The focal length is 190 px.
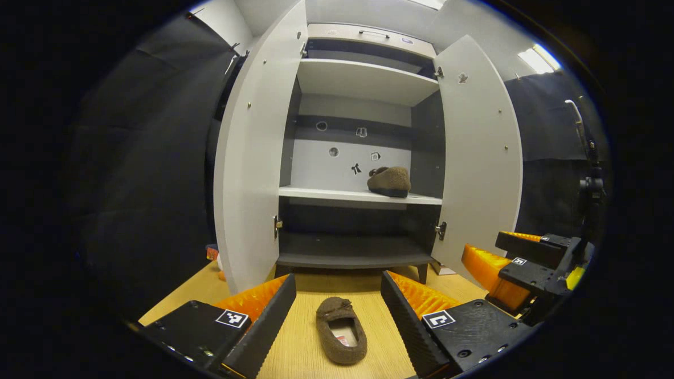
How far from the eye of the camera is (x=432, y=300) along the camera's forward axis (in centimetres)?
8.2

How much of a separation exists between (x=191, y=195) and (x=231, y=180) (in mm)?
688

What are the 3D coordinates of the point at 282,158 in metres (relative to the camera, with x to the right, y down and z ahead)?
(-0.144, -0.095, 0.463)

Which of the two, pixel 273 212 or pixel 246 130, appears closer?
pixel 246 130

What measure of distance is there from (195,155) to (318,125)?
0.582 meters

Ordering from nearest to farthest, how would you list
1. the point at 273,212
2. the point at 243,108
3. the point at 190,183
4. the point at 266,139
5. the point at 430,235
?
the point at 243,108
the point at 266,139
the point at 273,212
the point at 430,235
the point at 190,183

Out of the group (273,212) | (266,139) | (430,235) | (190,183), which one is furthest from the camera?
(190,183)

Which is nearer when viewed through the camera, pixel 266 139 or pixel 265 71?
pixel 265 71

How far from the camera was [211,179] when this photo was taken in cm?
74.3

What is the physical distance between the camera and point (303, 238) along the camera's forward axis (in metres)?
0.575

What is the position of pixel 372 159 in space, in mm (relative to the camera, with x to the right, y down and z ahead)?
(137, -133, 683)

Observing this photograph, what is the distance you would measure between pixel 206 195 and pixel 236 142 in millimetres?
740

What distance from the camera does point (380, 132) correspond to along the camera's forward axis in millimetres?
669

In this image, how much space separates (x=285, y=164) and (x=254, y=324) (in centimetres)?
49.2

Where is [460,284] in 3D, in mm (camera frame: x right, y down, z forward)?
(395, 342, 409)

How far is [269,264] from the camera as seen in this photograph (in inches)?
13.14

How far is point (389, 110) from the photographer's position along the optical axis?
0.658 metres

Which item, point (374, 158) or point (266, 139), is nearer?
point (266, 139)

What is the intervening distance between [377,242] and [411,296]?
1.673 feet

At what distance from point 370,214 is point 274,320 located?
0.636 m

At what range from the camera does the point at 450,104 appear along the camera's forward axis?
0.396 meters

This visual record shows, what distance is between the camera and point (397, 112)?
0.661m

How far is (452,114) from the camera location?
0.395 m
